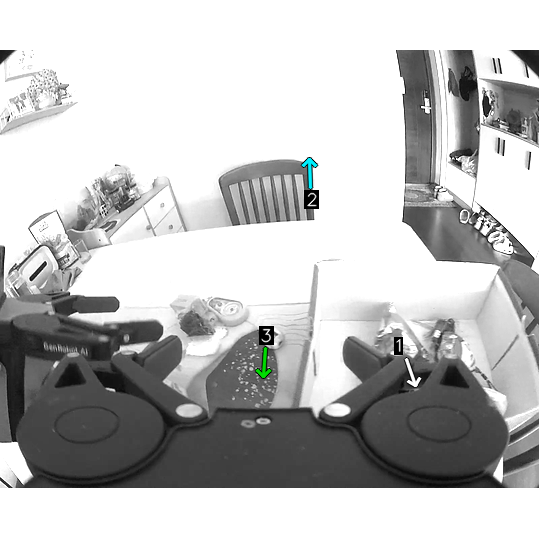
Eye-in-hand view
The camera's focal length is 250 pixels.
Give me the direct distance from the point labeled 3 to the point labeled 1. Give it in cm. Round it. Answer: Measured point to point, the point labeled 3 and the point labeled 1 are 27 centimeters apart.
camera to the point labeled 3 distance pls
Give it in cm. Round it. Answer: The image puts the point labeled 3 at a depth of 32 centimeters.
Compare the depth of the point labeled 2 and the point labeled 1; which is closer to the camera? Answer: Between the point labeled 2 and the point labeled 1, the one more in the foreground is the point labeled 1.
